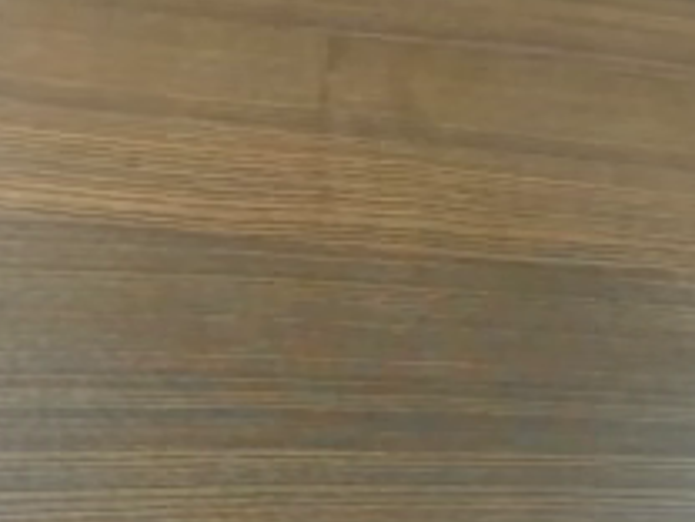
- Depth to the spot at 529,443, please. In cm, please.
= 40.2
- distance camera the spot at 319,128
In cm, please.
= 44.1
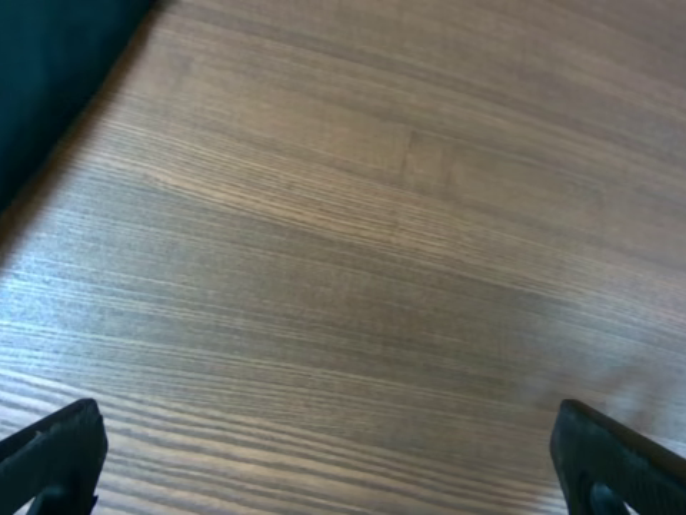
- Depth to the spot at 142,406, please. In cm, please.
= 24.4
- distance camera the spot at 309,185
In cm, please.
= 30.8
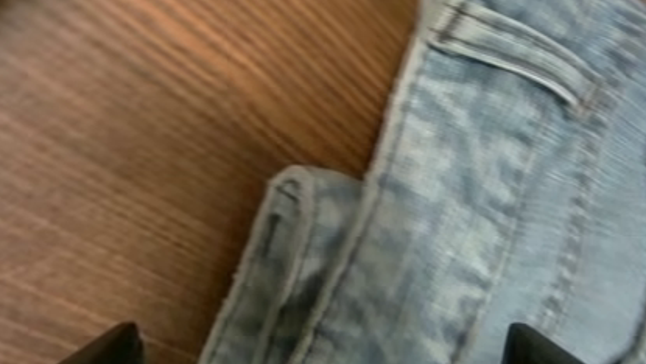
- Depth to the spot at 176,97, please. In cm, please.
= 12.0
- distance camera the spot at 516,123
In cm, please.
= 15.5
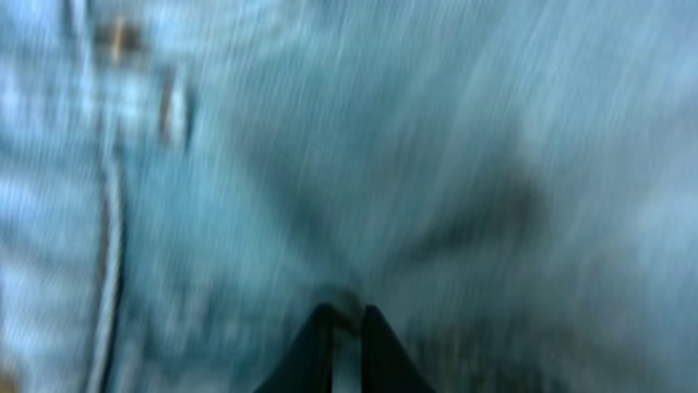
- Depth to the spot at 197,355, please. In cm, please.
= 9.7
- distance camera the spot at 524,161
In cm, please.
= 10.8
